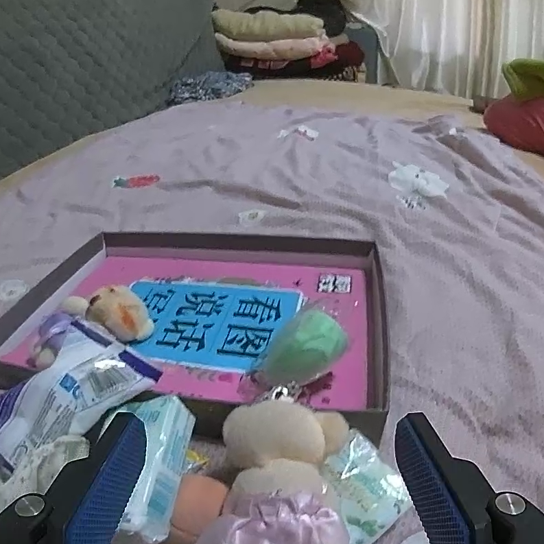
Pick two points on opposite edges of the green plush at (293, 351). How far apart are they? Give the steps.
Physical size ≈ 4.3 cm
Edge pixels: (272, 334), (324, 376)
Apparent size = √((324 − 272)² + (376 − 334)²) = 67 px
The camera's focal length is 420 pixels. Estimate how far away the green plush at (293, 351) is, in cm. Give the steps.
Distance from the camera = focal length × physical size ÷ apparent size = 420 × 4.3 ÷ 67 = 27.0 cm
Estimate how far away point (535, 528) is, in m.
0.063
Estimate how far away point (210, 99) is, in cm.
132.2
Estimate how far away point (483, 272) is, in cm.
39.3
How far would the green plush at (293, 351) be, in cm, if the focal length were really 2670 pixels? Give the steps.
Distance from the camera = focal length × physical size ÷ apparent size = 2670 × 4.3 ÷ 67 = 171.4 cm
